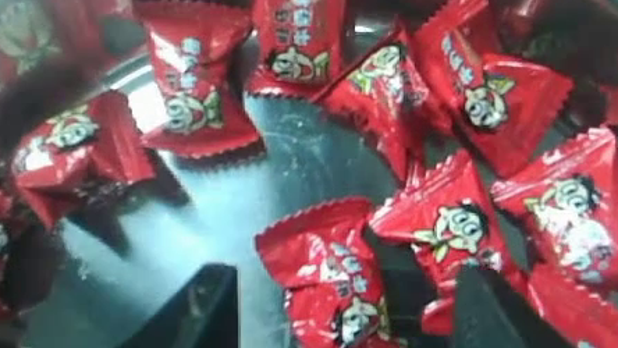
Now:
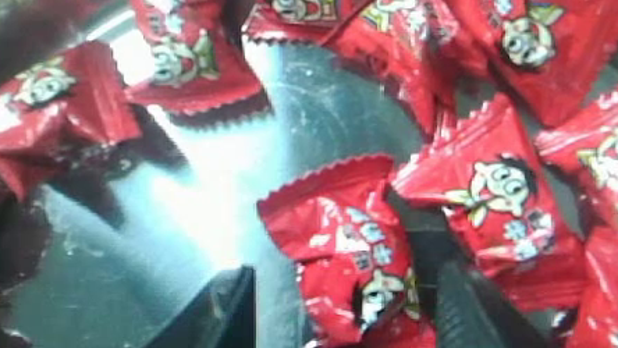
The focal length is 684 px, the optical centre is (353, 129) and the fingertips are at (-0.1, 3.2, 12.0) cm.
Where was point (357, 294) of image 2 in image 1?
[338, 318]
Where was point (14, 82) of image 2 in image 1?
[45, 127]
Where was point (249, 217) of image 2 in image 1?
[246, 250]
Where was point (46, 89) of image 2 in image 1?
[75, 134]
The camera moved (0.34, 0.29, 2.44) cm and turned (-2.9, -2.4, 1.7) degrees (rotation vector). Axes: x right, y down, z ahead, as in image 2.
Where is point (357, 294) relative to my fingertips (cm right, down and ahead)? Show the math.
Same point in image 1: (338, 318)
Lens distortion: small
Corrected for the turn = (338, 318) rotated by (2.9, 2.4, -1.7) degrees = (372, 281)
Shift in x = 372 - 357 = 15 px
Pixels from centre = 372 - 353 = 19 px
Depth = (focal length * move right - pixels from centre * move ahead) / shift = (684 * 0.34 - 19 * 2.44) / 15 = (232.56 - 46.36) / 15 = 186.2 / 15 = 12.4 cm
Right of the camera = (x - centre x) * depth / focal length = (357 - 353) * 12.4 / 684 = 0.1 cm
Down from the camera = (y - centre y) * depth / focal length = (294 - 129) * 12.4 / 684 = 3.0 cm
Offset = (right, down, depth) - fingertips = (0.1, 3.0, 12.4) - (-0.1, 3.2, 12.0) = (0.2, -0.2, 0.4) cm
Would the fingertips close on that exact spot? maybe
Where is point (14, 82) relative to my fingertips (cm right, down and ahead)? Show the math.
Same point in image 1: (45, 127)
Lens distortion: small
Corrected for the turn = (45, 127) rotated by (2.9, 2.4, -1.7) degrees = (78, 101)
Shift in x = 78 - 14 = 64 px
Pixels from centre = 78 - 353 = -275 px
Depth = (focal length * move right - pixels from centre * move ahead) / shift = (684 * 0.34 - (-275) * 2.44) / 64 = (232.56 - (-671)) / 64 = 903.56 / 64 = 14.1 cm
Right of the camera = (x - centre x) * depth / focal length = (14 - 353) * 14.1 / 684 = -7.0 cm
Down from the camera = (y - centre y) * depth / focal length = (82 - 129) * 14.1 / 684 = -1.0 cm
Offset = (right, down, depth) - fingertips = (-7.0, -1.0, 14.1) - (-0.1, 3.2, 12.0) = (-6.9, -4.2, 2.1) cm
Would the fingertips close on that exact spot? no
